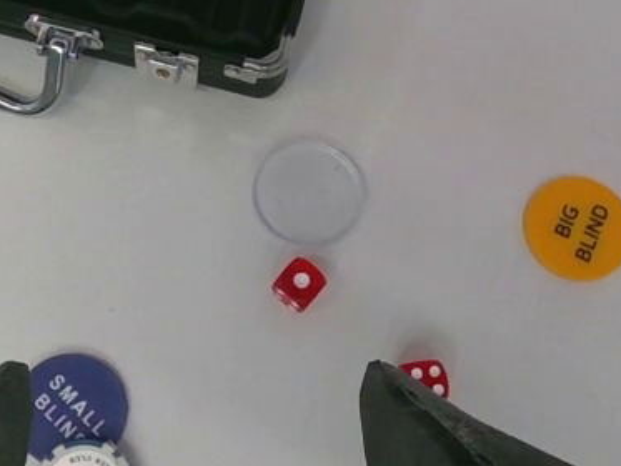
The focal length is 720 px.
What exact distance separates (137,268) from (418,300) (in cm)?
12.5

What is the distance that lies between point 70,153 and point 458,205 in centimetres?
17.9

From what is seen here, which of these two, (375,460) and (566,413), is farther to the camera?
(566,413)

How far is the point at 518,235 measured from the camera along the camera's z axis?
0.343 meters

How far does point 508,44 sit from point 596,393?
17.0cm

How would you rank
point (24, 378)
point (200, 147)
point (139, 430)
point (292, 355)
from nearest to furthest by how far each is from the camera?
point (24, 378)
point (139, 430)
point (292, 355)
point (200, 147)

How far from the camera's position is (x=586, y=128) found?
1.197ft

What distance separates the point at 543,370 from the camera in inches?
12.82

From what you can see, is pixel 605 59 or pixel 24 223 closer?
pixel 24 223

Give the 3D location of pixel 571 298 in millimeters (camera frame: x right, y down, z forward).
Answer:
(114, 30, 337)

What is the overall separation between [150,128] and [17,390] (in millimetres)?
219

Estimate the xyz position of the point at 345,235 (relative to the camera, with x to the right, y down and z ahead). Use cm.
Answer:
(1.4, 0.2, 33.0)

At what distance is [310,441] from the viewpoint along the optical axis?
300 mm

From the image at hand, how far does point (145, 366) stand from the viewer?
0.977 feet

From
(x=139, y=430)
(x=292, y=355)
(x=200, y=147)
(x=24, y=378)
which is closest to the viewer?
(x=24, y=378)

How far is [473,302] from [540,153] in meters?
0.080

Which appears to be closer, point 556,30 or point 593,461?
point 593,461

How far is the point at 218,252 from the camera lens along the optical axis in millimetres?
318

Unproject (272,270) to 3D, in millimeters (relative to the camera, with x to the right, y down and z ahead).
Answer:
(-18, 17, 319)

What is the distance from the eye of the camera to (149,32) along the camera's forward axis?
31.0cm

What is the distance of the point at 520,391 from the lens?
1.053ft

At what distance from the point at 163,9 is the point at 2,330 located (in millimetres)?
154

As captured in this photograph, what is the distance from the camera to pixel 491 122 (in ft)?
1.175
